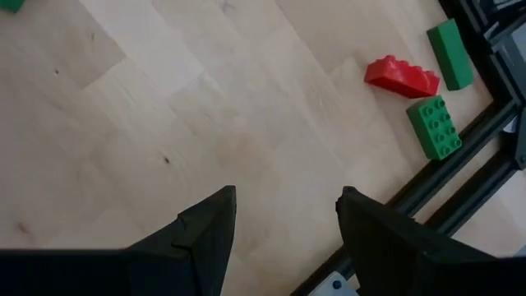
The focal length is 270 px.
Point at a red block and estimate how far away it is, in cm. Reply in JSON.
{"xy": [395, 76], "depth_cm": 25.5}
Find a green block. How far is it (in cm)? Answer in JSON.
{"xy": [430, 117], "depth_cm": 28.0}
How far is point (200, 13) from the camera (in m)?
0.243
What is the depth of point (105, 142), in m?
0.235
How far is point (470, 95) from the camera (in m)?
0.309
